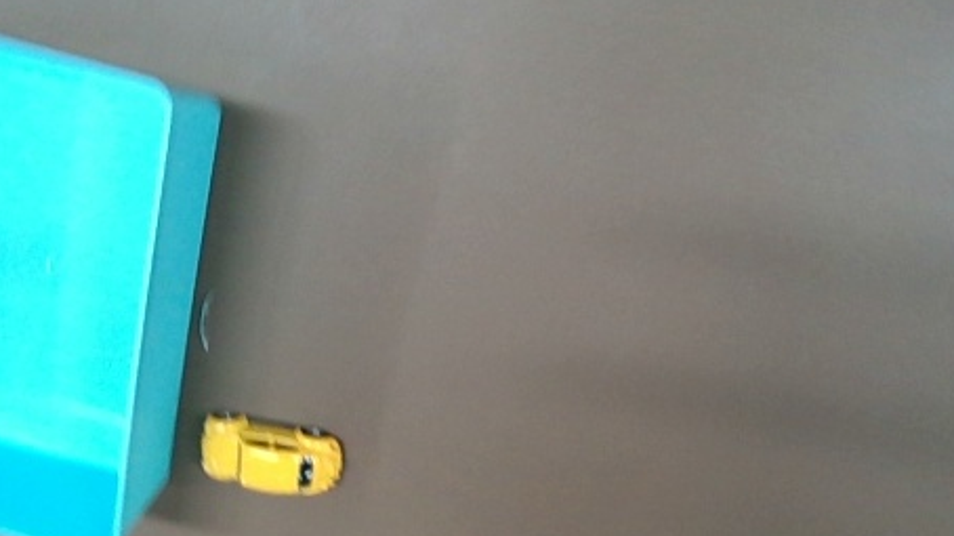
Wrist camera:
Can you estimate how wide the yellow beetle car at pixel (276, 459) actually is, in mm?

Approximately 49mm.

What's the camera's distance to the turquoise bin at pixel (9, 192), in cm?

Approximately 58.7cm.

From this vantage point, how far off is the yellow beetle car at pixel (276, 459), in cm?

Approximately 59.6cm.

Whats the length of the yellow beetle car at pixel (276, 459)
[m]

Approximately 0.105m.

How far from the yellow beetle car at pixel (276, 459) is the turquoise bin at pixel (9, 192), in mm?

Approximately 274mm.

